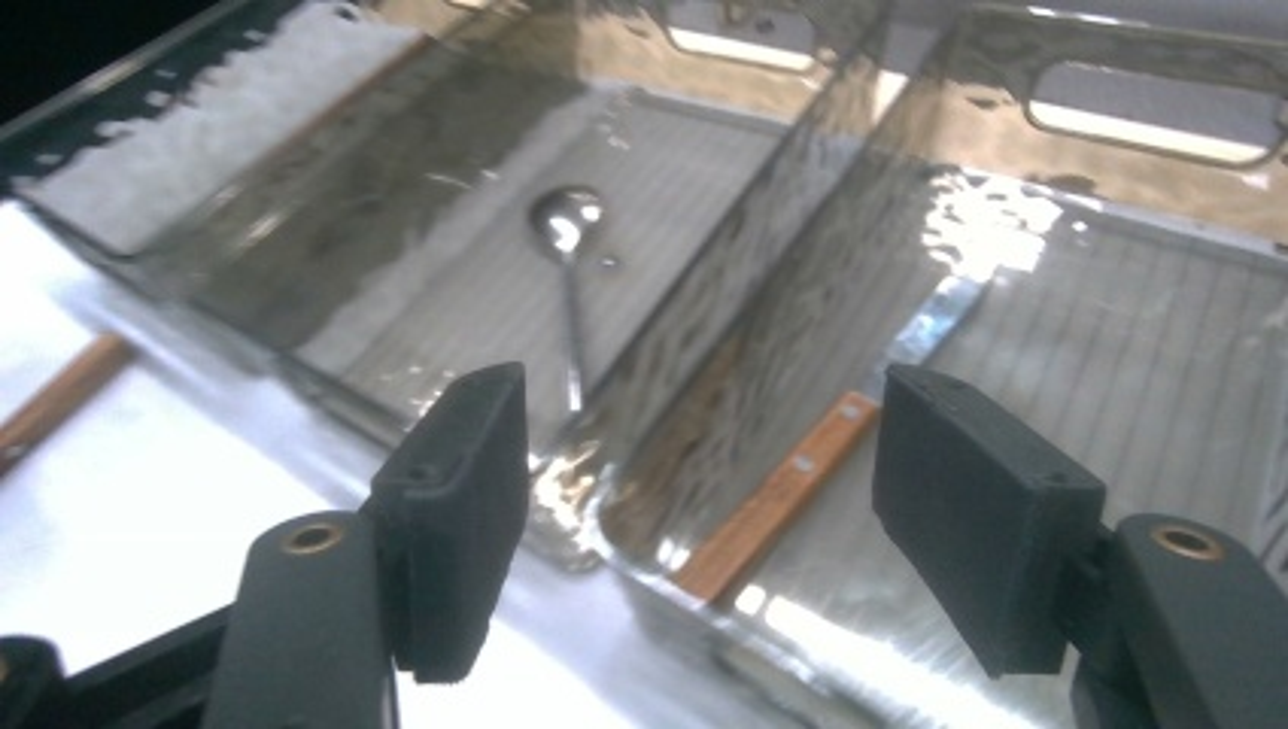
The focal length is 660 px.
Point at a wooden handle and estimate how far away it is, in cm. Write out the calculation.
Position in the image: (712, 569)
Opposite edges: (763, 480), (798, 513)
Size in the image = sqrt((798 - 763)^2 + (513 - 480)^2) = 48 px
Physical size ≈ 1.5 cm
Depth = focal length * physical size / size in the image = 660 * 1.5 / 48 = 20.6 cm
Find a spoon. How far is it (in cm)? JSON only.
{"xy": [566, 214], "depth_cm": 32.2}
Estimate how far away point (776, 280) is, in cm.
19.2
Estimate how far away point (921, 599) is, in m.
0.20
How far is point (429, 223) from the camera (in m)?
0.31
